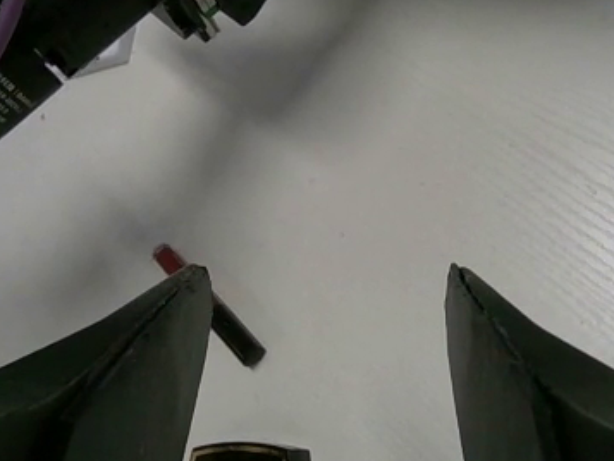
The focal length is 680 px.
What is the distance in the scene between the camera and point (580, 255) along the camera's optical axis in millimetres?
285

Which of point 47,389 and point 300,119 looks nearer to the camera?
point 47,389

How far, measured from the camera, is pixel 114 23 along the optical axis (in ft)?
1.012

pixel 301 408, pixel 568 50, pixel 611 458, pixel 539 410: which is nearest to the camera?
pixel 611 458

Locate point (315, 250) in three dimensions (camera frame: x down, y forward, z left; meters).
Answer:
(0.011, 0.366, -0.005)

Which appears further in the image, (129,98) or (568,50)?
(129,98)

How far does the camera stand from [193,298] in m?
0.136

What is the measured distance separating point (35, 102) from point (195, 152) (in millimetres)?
144

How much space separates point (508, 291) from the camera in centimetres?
29.9

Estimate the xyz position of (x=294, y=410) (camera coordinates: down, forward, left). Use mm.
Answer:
(91, 345, 6)

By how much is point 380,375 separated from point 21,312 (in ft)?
0.972

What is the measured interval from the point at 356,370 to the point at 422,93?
5.86 inches

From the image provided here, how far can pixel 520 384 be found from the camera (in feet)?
0.280

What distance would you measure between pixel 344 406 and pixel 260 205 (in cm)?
13.0

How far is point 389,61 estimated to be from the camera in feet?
1.230

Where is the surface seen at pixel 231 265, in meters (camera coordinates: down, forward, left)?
(0.020, 0.397, 0.043)

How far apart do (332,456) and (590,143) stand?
0.623 ft

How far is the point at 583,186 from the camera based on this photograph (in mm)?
292

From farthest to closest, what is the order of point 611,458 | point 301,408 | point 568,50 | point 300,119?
point 300,119, point 301,408, point 568,50, point 611,458

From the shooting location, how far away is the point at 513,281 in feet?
0.981

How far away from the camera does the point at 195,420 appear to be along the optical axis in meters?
0.379

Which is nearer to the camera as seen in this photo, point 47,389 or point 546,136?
point 47,389
